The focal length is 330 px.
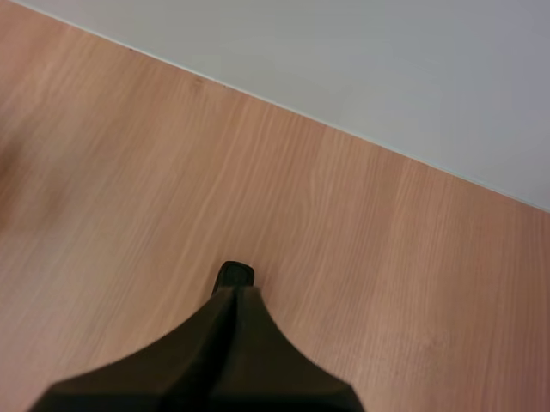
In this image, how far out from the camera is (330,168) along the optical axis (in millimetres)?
312

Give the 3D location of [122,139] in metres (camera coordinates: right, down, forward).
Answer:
(-0.135, -0.061, 0.288)

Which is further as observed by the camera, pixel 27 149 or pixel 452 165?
pixel 452 165

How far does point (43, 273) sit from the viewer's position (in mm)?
248

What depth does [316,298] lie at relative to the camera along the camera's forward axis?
0.28 meters

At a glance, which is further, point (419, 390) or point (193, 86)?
point (193, 86)

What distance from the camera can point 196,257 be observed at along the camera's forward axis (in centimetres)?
27.0

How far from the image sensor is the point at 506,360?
28.5 centimetres

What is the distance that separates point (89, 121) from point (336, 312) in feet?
0.88

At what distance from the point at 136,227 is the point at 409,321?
9.49 inches

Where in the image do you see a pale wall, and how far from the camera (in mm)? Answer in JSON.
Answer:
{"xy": [387, 60], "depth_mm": 234}

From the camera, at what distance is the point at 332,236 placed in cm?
29.3

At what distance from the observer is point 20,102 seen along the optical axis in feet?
0.93

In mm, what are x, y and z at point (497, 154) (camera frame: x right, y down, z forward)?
(191, -48, 286)

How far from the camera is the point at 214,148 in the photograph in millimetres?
299

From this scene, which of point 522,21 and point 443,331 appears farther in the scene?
point 443,331

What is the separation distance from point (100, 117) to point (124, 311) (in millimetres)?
168

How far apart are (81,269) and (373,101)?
26.8 cm
